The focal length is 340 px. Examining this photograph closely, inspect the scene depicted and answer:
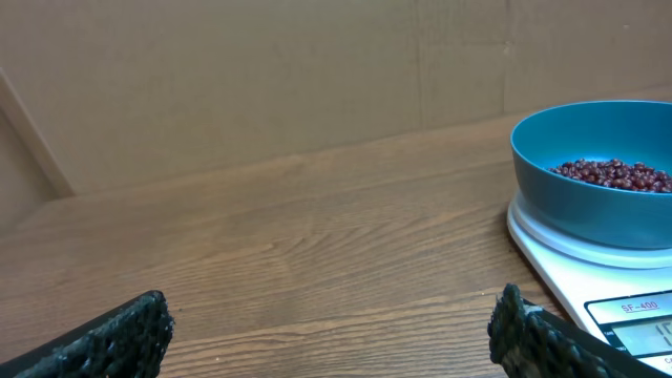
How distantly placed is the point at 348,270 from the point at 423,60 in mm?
389

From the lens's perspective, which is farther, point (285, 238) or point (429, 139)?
point (429, 139)

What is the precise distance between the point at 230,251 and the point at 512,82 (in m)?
0.54

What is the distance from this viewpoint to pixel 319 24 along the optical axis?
529 millimetres

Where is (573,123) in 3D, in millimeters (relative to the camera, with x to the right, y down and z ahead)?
(240, -67, 343)

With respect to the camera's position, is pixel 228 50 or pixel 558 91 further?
pixel 558 91

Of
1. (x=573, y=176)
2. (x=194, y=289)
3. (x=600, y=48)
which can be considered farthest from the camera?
(x=600, y=48)

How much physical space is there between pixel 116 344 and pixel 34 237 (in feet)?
2.10

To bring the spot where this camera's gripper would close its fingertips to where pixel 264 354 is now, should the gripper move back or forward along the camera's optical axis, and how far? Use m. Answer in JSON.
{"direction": "forward", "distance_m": 0.188}

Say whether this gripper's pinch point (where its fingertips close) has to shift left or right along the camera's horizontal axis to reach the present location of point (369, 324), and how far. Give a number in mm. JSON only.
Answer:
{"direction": "right", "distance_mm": 28}

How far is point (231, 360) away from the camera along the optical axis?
283mm

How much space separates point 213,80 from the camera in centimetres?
56.0

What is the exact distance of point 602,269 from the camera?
10.42 inches

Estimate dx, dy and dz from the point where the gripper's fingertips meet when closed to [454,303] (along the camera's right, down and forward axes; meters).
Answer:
(0.101, 0.064, 0.196)

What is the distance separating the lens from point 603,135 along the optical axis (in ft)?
1.11

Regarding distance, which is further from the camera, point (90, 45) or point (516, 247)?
point (90, 45)

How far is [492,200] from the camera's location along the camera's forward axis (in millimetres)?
404

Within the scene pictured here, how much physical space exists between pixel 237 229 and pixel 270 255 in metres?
0.08

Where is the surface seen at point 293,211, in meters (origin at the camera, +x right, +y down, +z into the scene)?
(-0.059, 0.029, 0.464)

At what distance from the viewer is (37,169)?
0.62 m

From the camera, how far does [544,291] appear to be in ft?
0.94

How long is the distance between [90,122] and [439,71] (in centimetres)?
60.3

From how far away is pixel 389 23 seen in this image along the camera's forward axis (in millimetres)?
533

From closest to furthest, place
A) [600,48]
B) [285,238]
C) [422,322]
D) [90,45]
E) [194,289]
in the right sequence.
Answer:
1. [422,322]
2. [194,289]
3. [285,238]
4. [90,45]
5. [600,48]

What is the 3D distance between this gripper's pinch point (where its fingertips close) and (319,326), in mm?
219

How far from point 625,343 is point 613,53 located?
1.832ft

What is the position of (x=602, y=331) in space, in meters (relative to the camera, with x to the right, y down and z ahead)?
(0.180, 0.096, 0.230)
